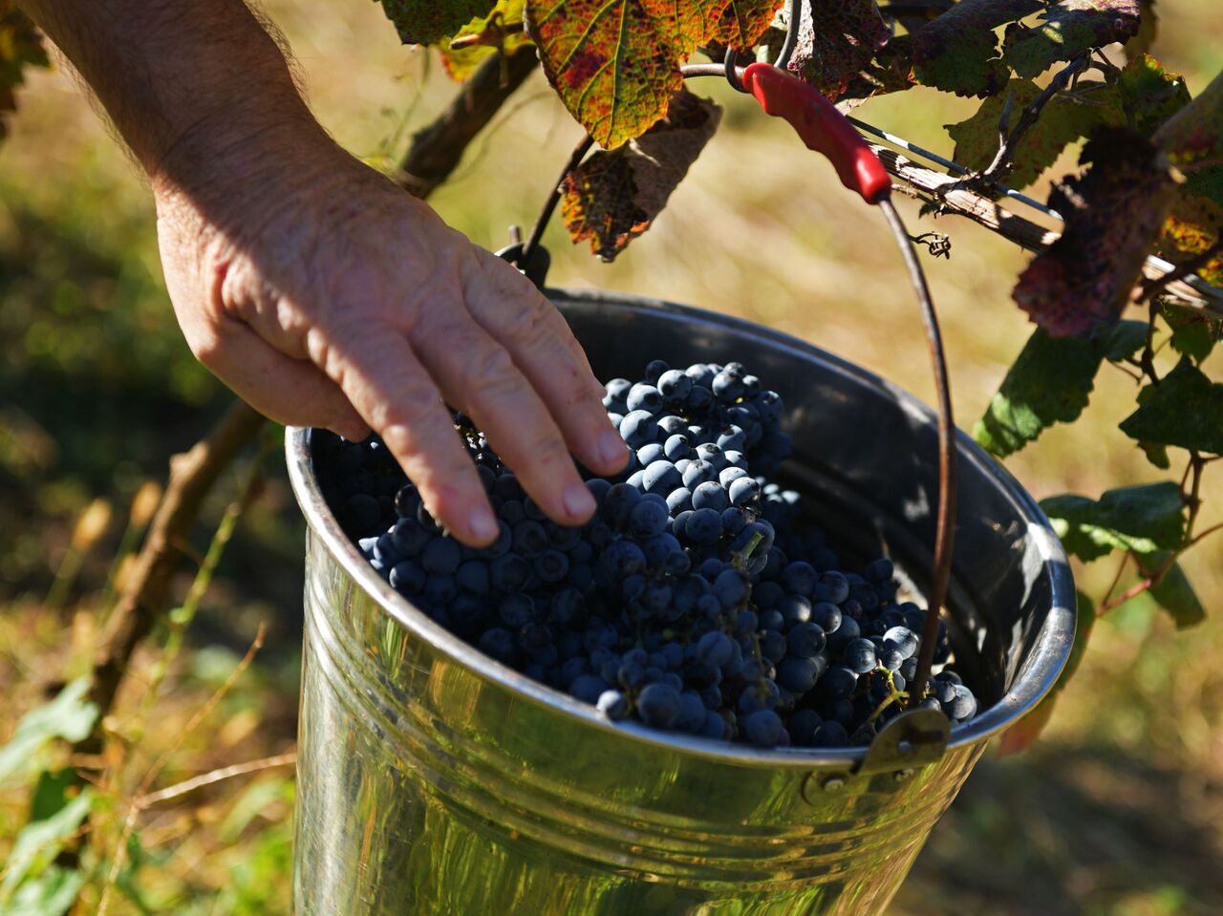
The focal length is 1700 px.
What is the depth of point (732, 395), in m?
0.759
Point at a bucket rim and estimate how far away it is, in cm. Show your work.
Position in the image: (701, 746)
Endpoints: (310, 526), (1074, 611)
Span in the image = √((1074 - 310)² + (611 - 526)²) = 769 px
True span ≈ 27.9 cm
Distance = focal length · true span / span in the image = 1700 · 27.9 / 769 = 61.7 cm
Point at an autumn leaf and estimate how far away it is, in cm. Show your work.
Position in the image: (1097, 236)
Endpoints: (1051, 334), (1144, 138)
Span in the image = √((1144 - 1051)² + (334 - 138)²) = 217 px
True span ≈ 7.5 cm
Distance = focal length · true span / span in the image = 1700 · 7.5 / 217 = 58.8 cm
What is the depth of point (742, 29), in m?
0.663
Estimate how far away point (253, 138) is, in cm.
64.4
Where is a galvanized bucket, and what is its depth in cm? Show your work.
Position in the image: (630, 793)
Endpoints: (300, 836), (1052, 542)
Span in the image = √((1052 - 300)² + (836 - 542)²) = 807 px
True span ≈ 30.5 cm
Distance = focal length · true span / span in the image = 1700 · 30.5 / 807 = 64.3 cm
